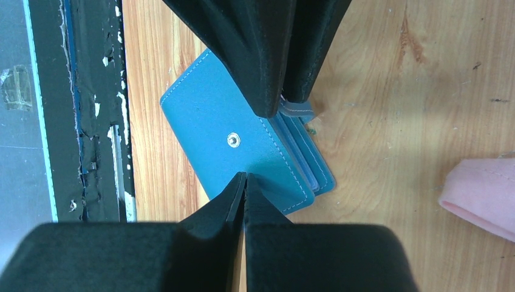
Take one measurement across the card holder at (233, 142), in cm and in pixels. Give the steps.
Physical span ≈ 10.2 cm
Edge pixels: (205, 51), (290, 212)
Apparent span = √((290 − 205)² + (212 − 51)²) = 182 px
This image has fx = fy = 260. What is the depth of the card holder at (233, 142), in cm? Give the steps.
Distance = focal length × physical span / apparent span = 260 × 10.2 / 182 = 14.6 cm
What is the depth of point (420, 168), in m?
0.136
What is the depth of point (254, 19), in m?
0.066
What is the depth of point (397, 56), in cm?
13.3
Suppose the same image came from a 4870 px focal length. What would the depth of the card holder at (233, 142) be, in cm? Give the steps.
Distance = focal length × physical span / apparent span = 4870 × 10.2 / 182 = 272.9 cm
